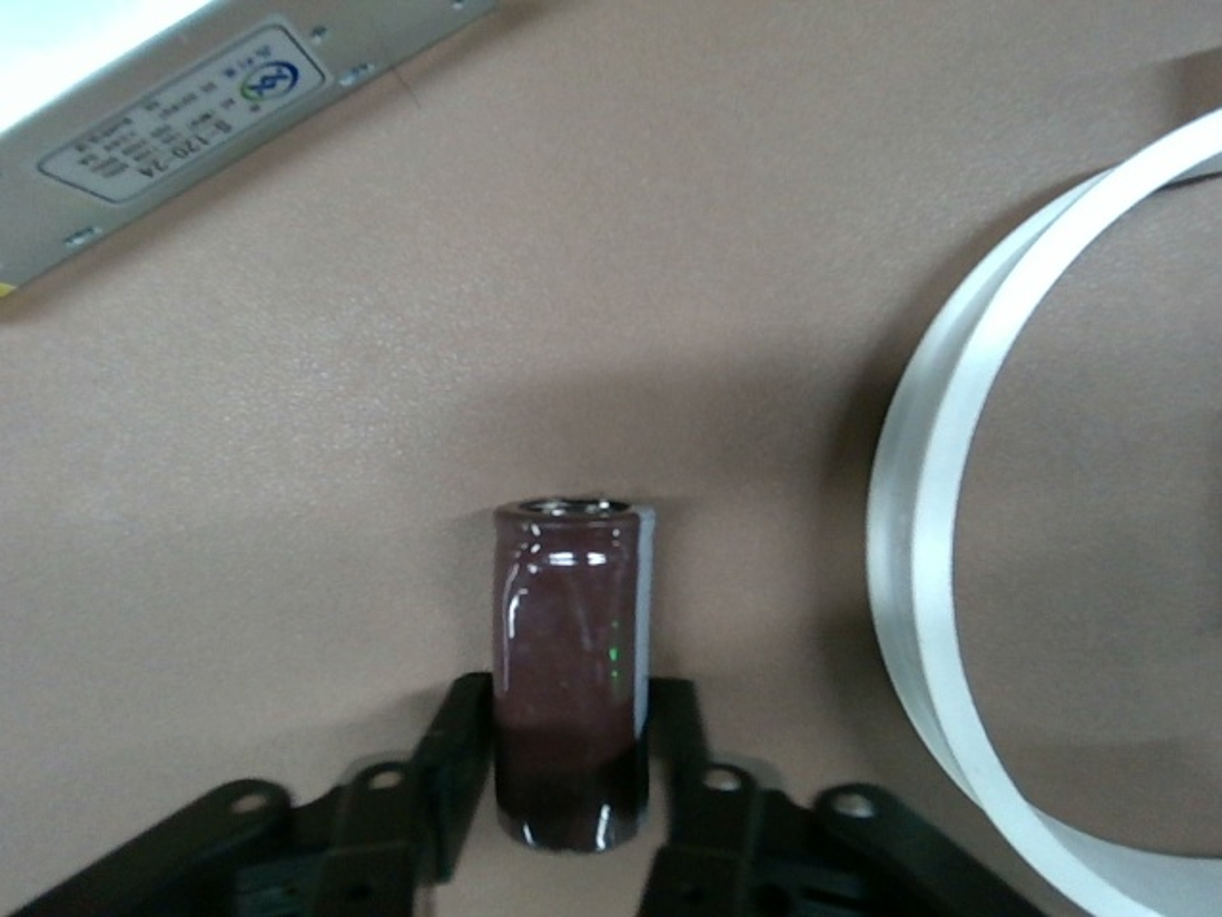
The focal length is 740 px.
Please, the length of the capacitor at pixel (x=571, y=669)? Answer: 2.5 inches.
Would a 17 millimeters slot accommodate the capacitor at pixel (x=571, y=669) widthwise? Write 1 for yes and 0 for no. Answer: 0
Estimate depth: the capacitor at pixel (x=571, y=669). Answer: 5.3 inches.
